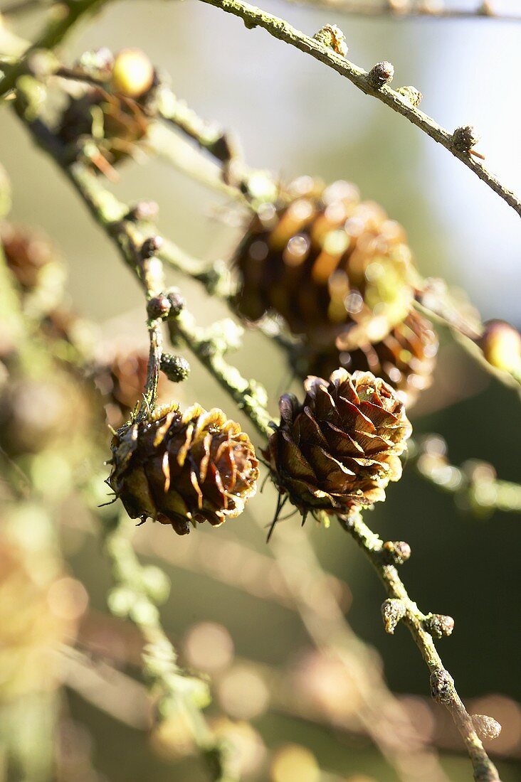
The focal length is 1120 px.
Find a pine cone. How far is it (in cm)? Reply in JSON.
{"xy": [325, 266], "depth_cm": 18.5}
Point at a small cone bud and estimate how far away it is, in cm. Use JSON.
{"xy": [132, 72], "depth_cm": 19.3}
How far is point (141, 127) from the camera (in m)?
0.20
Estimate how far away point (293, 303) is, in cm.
18.7
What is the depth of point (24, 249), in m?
0.24
